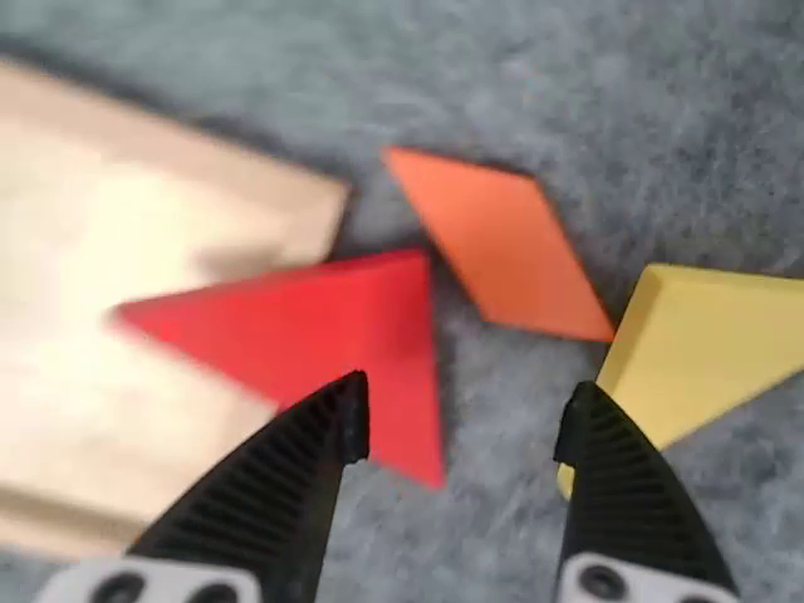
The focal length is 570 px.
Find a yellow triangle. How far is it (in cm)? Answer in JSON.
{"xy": [696, 338], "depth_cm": 14.0}
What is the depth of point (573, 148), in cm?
14.3
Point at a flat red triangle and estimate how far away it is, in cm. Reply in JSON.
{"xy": [315, 325], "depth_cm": 13.9}
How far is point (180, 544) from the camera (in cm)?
8.0
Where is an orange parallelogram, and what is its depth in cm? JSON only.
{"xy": [504, 245], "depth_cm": 14.2}
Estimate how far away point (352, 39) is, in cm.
13.5
